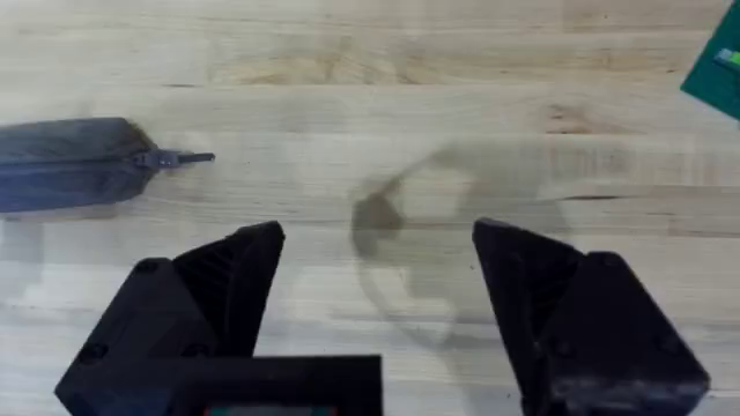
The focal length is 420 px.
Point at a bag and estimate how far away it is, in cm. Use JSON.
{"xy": [81, 162], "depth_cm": 35.5}
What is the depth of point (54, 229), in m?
0.435
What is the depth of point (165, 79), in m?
0.418
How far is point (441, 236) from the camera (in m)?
0.398
